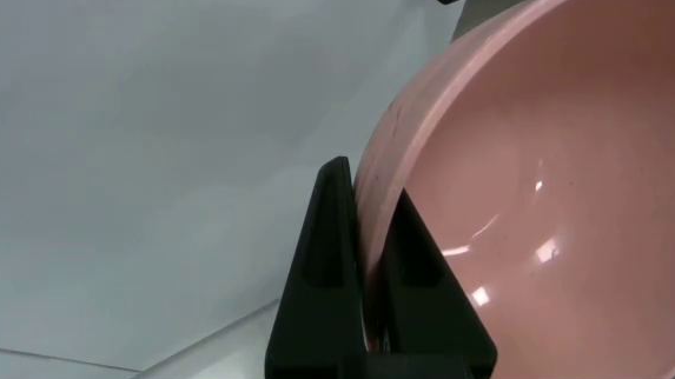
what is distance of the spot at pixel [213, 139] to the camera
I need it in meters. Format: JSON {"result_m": 0.235}
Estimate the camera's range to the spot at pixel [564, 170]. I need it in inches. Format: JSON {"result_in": 6.5}
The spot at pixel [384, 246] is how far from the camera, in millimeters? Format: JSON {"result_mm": 95}
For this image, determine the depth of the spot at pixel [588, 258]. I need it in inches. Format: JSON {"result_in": 6.6}
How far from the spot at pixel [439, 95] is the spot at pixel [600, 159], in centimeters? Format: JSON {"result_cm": 11.2}
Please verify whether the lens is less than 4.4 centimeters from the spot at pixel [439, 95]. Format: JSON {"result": false}
